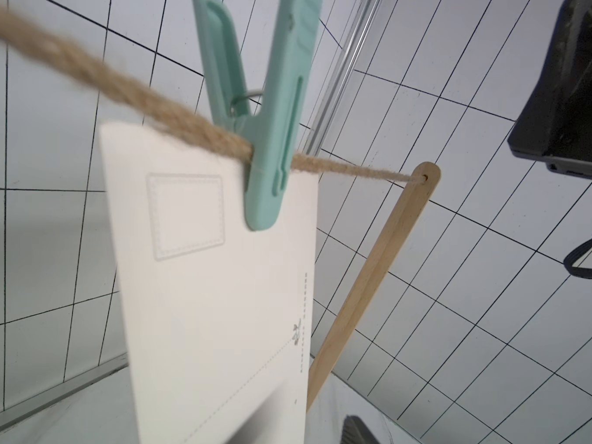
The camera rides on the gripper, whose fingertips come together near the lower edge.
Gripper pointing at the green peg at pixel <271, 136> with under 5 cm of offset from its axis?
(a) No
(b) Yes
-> a
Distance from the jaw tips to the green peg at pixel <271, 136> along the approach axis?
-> 1.5 cm
